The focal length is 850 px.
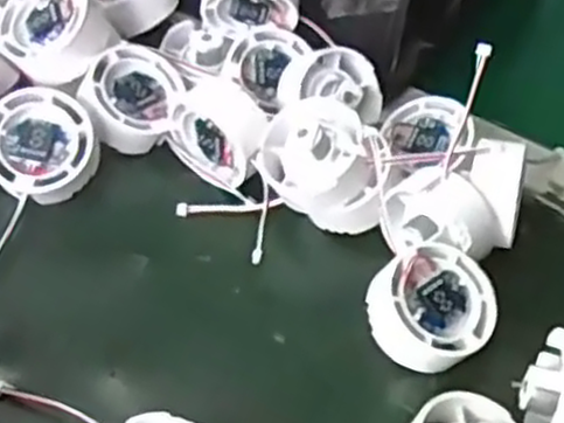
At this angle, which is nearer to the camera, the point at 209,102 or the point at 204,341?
the point at 204,341

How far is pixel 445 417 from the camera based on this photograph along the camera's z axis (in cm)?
35.6

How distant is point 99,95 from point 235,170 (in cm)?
8.1

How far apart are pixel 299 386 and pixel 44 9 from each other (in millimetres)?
244

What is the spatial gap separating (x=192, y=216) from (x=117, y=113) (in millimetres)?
67

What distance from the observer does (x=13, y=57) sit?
0.454m

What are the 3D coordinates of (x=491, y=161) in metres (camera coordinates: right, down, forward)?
(0.102, -0.024, 0.409)

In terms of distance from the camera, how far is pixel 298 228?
45.5 centimetres

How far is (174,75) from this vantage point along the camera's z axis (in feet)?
1.566

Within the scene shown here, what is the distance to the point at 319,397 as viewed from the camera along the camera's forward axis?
37.9cm

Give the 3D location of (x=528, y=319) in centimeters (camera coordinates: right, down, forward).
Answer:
(12.1, 5.3, 41.0)

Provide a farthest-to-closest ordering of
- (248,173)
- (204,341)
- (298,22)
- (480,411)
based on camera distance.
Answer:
(298,22) → (248,173) → (204,341) → (480,411)

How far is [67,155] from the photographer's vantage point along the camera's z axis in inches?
17.02

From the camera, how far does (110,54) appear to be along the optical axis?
1.517 ft

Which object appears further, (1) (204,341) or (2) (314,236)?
(2) (314,236)

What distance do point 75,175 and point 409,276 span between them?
0.573ft

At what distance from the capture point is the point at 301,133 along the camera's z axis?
412mm

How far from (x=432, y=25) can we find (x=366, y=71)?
8.5 cm

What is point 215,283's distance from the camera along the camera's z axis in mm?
420

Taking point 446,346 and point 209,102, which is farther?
point 209,102

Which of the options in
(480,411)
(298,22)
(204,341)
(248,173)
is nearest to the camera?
(480,411)

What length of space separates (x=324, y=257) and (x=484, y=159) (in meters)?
0.096

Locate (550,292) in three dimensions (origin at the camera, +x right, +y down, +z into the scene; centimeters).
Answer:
(13.6, 4.1, 42.3)
